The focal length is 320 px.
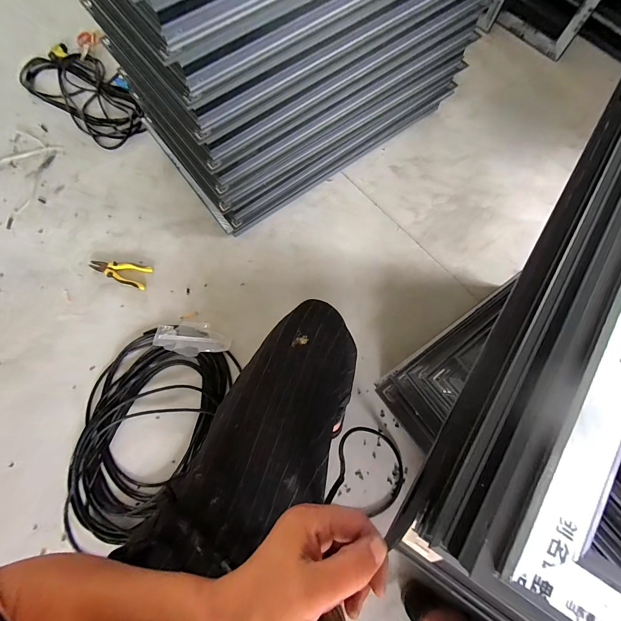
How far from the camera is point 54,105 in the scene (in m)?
1.163

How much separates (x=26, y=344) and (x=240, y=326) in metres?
0.597

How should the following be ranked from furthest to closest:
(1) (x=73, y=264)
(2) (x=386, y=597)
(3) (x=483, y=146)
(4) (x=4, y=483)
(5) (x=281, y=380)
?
(3) (x=483, y=146) > (1) (x=73, y=264) > (4) (x=4, y=483) > (2) (x=386, y=597) > (5) (x=281, y=380)

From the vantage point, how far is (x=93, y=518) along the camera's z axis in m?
0.774

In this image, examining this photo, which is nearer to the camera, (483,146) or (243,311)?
(243,311)

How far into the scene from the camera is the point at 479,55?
122.9 cm

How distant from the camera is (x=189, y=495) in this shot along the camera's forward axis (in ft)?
1.245

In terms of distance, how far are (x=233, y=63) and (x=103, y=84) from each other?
93.0 cm

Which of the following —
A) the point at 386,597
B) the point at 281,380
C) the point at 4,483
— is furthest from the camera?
the point at 4,483

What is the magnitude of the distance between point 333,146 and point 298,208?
0.703 feet

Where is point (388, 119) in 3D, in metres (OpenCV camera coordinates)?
(0.255, -0.621, 1.051)

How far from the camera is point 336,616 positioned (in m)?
0.442

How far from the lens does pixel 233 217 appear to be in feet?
3.026

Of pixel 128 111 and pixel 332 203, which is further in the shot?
pixel 128 111

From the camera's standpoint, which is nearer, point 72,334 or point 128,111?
point 72,334

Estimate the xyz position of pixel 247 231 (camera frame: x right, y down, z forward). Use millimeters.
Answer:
(-198, -247, 1010)

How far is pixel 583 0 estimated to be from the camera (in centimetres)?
109.9

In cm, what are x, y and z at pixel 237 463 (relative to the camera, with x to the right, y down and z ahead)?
(-8.4, 17.6, 37.0)

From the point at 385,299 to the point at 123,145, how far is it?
1056 mm

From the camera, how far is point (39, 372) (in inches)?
34.39

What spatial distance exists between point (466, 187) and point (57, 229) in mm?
1334

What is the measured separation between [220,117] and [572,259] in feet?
2.161

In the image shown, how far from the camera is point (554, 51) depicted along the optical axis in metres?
1.203
